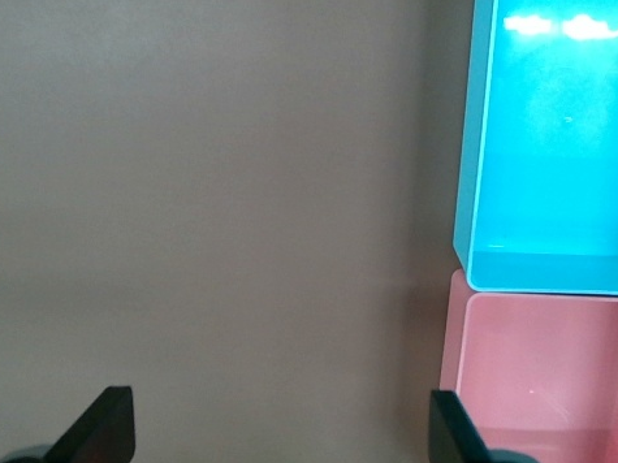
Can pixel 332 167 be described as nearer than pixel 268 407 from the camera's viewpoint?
Yes

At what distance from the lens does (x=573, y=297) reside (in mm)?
486

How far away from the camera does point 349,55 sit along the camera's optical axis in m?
0.53

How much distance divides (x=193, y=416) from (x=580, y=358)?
491 mm

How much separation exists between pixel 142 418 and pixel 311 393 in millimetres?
223

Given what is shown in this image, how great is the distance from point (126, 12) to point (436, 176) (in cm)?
38.0

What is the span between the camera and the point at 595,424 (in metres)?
0.63

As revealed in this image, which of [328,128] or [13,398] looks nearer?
[328,128]

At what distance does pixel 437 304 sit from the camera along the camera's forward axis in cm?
60.1

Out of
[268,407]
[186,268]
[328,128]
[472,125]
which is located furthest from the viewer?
[268,407]

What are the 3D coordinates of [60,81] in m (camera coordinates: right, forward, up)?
(-0.274, 0.554, 0.166)

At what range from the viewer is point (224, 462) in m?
0.67

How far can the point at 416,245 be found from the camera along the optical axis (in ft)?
1.91

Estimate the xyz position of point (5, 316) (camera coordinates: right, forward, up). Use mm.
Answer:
(-377, 632, -106)

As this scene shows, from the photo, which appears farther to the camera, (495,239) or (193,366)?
(193,366)

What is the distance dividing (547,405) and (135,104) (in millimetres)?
612

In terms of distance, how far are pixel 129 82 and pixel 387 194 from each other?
31.1cm

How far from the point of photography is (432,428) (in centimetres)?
14.4

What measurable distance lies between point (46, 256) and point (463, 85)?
0.52 metres

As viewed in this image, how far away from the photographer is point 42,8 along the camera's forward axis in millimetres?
535

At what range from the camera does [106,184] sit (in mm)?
582

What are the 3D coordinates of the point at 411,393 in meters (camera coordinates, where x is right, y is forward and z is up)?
(0.129, 0.633, -0.203)

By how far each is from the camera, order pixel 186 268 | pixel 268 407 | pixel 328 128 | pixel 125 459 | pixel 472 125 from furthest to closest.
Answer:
pixel 268 407 > pixel 186 268 > pixel 328 128 > pixel 472 125 > pixel 125 459
